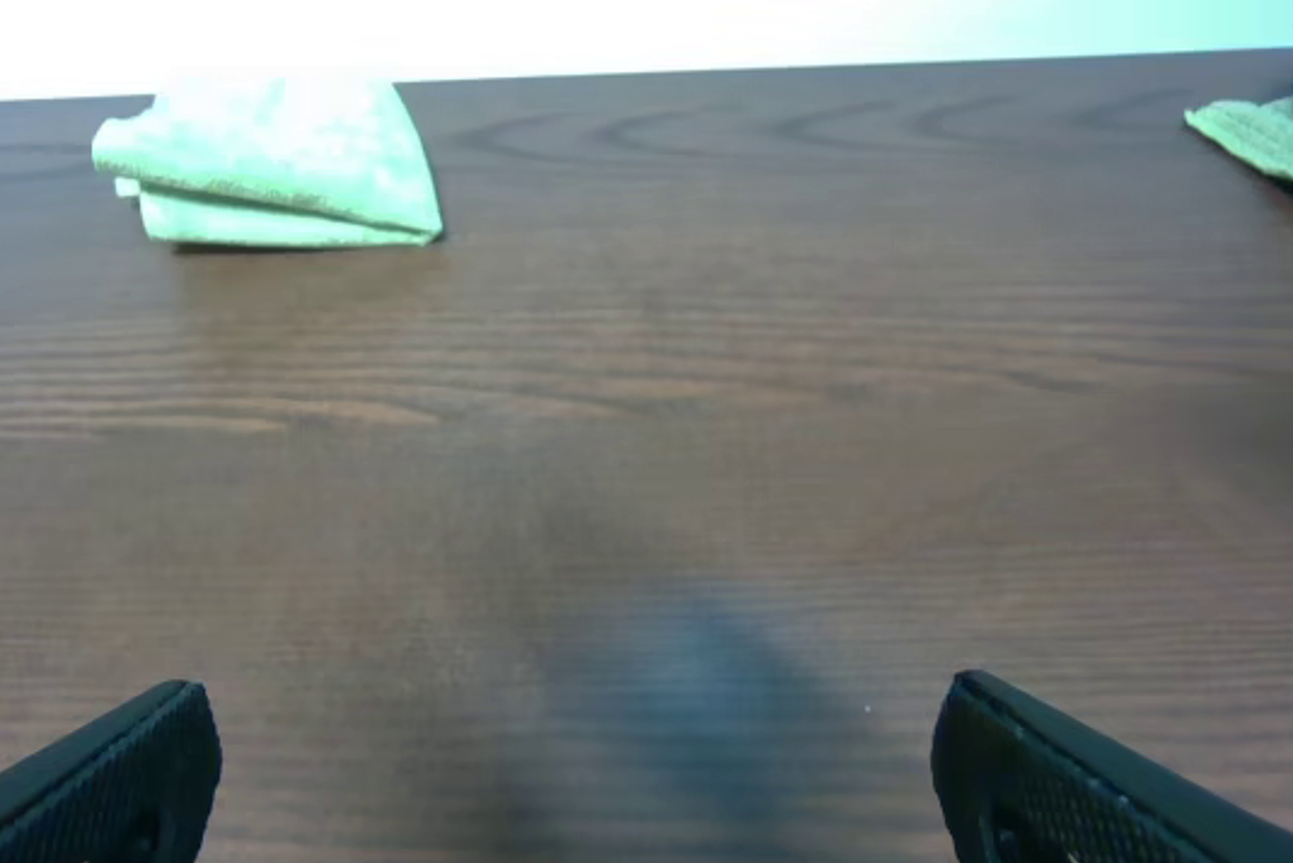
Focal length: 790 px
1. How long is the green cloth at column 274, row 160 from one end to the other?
152 mm
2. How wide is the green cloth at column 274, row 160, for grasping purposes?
83 mm
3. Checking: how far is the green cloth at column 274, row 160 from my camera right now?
378 mm
